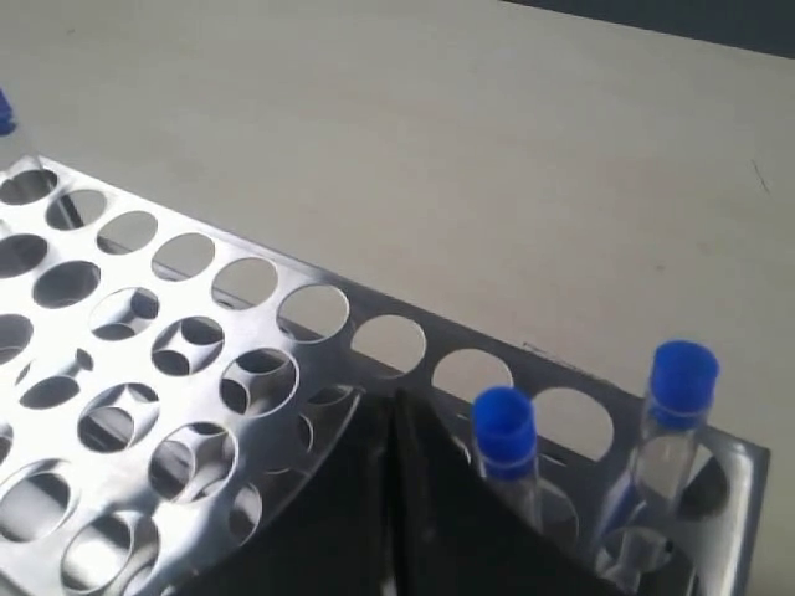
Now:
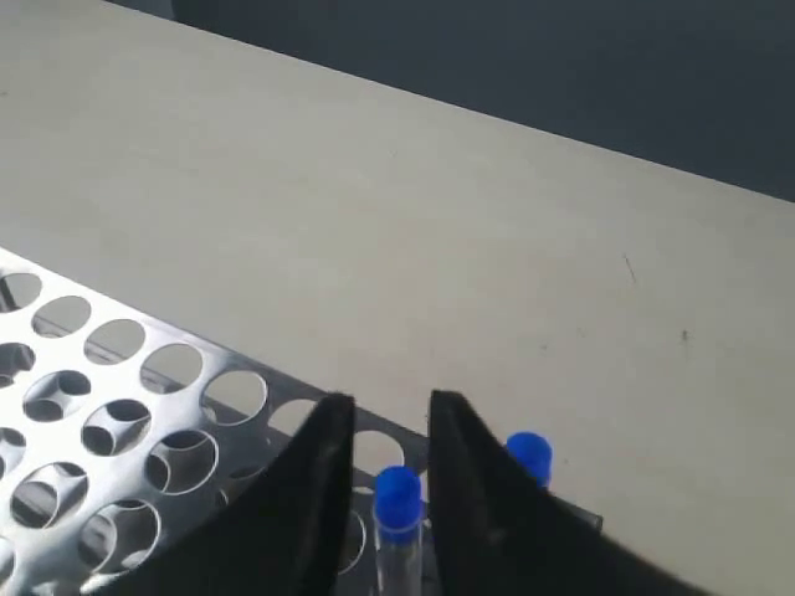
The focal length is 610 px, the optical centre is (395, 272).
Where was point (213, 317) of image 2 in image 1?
[287, 242]
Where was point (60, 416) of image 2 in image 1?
[129, 335]
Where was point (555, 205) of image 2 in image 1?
[662, 110]
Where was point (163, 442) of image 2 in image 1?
[239, 363]
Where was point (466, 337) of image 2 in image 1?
[563, 257]
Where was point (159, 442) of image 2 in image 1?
[233, 362]
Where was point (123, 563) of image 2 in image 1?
[200, 490]
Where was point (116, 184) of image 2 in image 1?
[182, 111]
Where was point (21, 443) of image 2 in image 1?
[90, 365]
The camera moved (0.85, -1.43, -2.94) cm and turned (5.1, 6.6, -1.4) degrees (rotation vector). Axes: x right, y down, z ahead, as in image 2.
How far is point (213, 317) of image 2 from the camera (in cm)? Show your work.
Same point in image 1: (287, 242)
Lens distortion: small
Without the rotation = (287, 242) rotated by (-5.1, -6.6, 1.4) degrees = (213, 293)
Shift in y = 293 − 317 = -24 px
Pixels from centre = 293 − 272 = 21 px
Depth = (focal length × move down − pixels from centre × move ahead) / shift = (610 × (-1.43) − 21 × (-2.94)) / (-24) = (-872.3 − (-61.74)) / (-24) = -810.56 / (-24) = 33.8 cm
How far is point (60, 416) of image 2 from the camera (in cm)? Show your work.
Same point in image 1: (129, 335)
Lens distortion: small
Without the rotation = (129, 335) rotated by (-5.1, -6.6, 1.4) degrees = (34, 388)
Shift in y = 388 − 416 = -28 px
Pixels from centre = 388 − 272 = 116 px
Depth = (focal length × move down − pixels from centre × move ahead) / shift = (610 × (-1.43) − 116 × (-2.94)) / (-28) = (-872.3 − (-341.04)) / (-28) = -531.26 / (-28) = 19.0 cm
